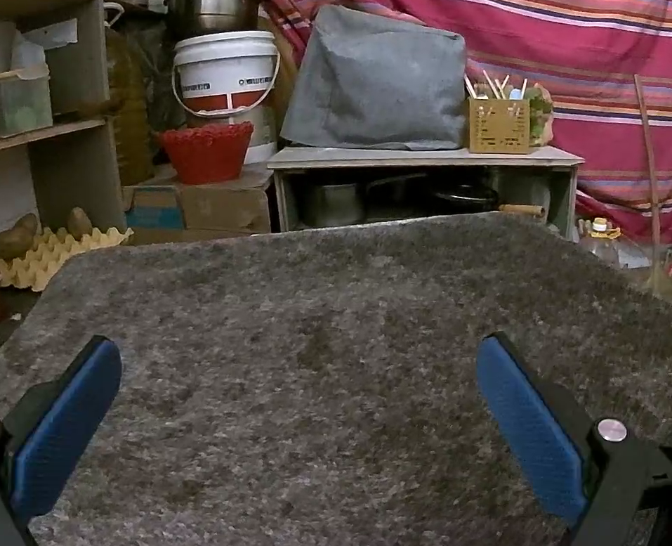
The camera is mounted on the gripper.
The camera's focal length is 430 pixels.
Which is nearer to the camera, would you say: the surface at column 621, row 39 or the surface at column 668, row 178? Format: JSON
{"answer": "surface at column 621, row 39"}
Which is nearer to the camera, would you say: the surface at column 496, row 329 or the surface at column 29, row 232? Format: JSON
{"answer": "surface at column 496, row 329"}
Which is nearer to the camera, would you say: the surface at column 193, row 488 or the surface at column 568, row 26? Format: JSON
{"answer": "surface at column 193, row 488"}
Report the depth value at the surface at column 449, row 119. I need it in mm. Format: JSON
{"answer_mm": 987}
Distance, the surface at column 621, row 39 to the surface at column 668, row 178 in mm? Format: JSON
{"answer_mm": 559}
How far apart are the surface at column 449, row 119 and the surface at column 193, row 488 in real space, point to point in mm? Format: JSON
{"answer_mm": 973}
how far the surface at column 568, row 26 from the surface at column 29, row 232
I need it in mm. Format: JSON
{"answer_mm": 1674}
